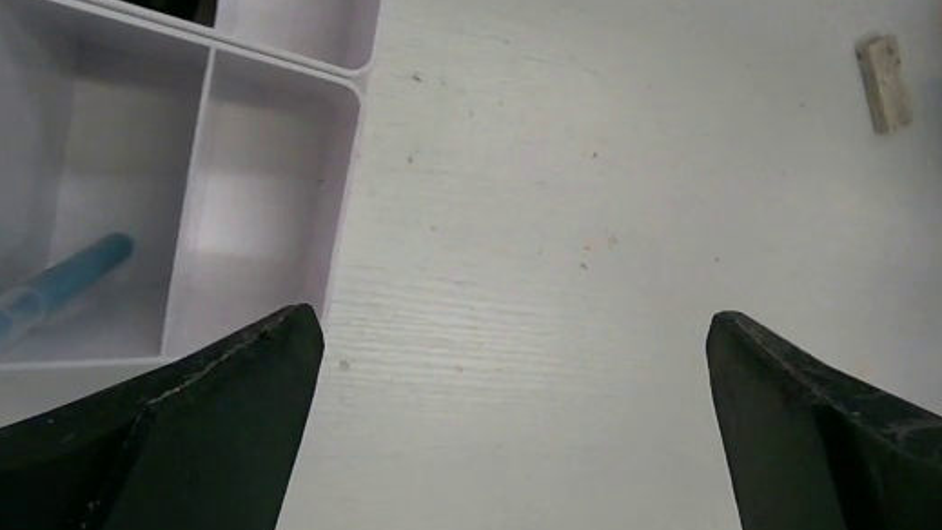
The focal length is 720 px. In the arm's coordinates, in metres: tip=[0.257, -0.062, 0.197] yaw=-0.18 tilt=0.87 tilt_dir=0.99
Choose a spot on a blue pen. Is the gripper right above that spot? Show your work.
Blue pen: pixel (51, 298)
Where the gripper would land: (356, 242)
Error right in the picture ≈ -0.103 m
Error up in the picture ≈ -0.005 m
Picture right, in the arm's axes = (cos(yaw), sin(yaw)) = (cos(-0.18), sin(-0.18)) = (0.984, -0.179)
Picture up, in the arm's axes = (-sin(yaw), cos(yaw)) = (0.179, 0.984)
Move = error right · picture right + error up · picture up = -0.103 · (0.984, -0.179) + (-0.005) · (0.179, 0.984) = (-0.102, 0.014) m
Target = tip + move = (0.257, -0.062) + (-0.102, 0.014) = (0.155, -0.048) m
Length of the move = √((-0.102)² + 0.014²) = 0.103 m
Lined up (within 0.02 m)? 0.103 ≥ 0.02, so no
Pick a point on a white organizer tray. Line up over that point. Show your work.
White organizer tray: pixel (360, 82)
Where the gripper would land: (356, 242)
Error right in the picture ≈ -0.010 m
Error up in the picture ≈ 0.061 m
Picture right, in the arm's axes = (cos(yaw), sin(yaw)) = (cos(-0.18), sin(-0.18)) = (0.984, -0.179)
Picture up, in the arm's axes = (-sin(yaw), cos(yaw)) = (0.179, 0.984)
Move = error right · picture right + error up · picture up = -0.010 · (0.984, -0.179) + 0.061 · (0.179, 0.984) = (0.001, 0.062) m
Target = tip + move = (0.257, -0.062) + (0.001, 0.062) = (0.258, 0.000) m
Length of the move = √(0.001² + 0.062²) = 0.062 m
Already lined up (within 0.02 m)? 0.062 ≥ 0.02, so no
